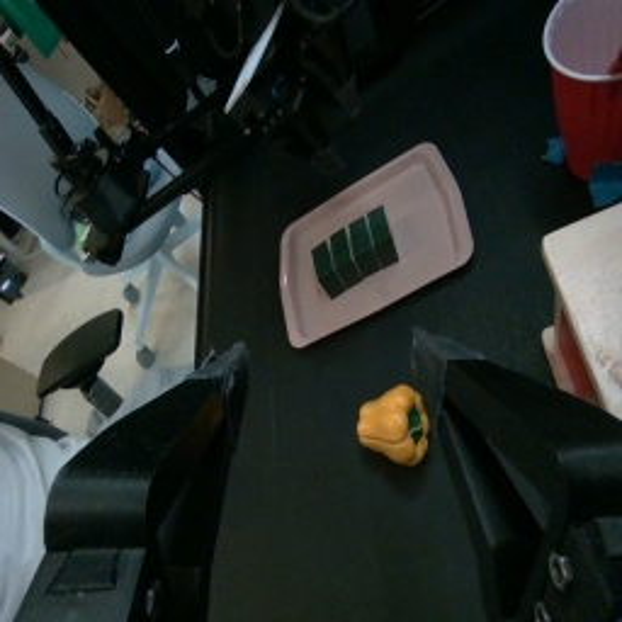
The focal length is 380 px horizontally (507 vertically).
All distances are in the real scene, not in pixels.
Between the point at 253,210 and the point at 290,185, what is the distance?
0.069m

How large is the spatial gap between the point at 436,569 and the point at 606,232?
21.8 cm

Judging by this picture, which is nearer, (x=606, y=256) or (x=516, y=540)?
(x=516, y=540)

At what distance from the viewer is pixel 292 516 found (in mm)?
377

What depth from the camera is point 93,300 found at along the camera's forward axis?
2.663m

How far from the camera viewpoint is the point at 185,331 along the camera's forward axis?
2031mm

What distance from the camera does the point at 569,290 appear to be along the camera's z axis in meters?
0.226

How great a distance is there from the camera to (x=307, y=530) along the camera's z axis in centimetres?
36.4

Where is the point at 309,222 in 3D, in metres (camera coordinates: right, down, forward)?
(-0.004, -0.089, 0.527)

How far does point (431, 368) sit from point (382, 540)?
242 millimetres

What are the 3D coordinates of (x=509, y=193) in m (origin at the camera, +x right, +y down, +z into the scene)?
(0.205, -0.091, 0.396)

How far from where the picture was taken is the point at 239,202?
0.647 m

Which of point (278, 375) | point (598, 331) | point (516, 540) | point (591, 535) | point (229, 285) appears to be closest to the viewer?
point (591, 535)

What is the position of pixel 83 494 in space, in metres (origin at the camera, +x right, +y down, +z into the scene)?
(-0.043, 0.026, 0.071)

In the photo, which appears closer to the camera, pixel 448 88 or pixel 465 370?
pixel 465 370

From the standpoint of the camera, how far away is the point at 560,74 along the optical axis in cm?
29.3

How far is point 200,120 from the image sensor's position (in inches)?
34.09

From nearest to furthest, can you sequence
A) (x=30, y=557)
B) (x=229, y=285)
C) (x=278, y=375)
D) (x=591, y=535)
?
(x=591, y=535) → (x=278, y=375) → (x=229, y=285) → (x=30, y=557)

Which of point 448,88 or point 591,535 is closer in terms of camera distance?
point 591,535

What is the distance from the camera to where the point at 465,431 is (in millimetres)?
119

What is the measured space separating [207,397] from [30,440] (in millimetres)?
980

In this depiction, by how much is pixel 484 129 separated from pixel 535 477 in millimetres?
437

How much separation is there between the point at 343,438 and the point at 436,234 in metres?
0.195
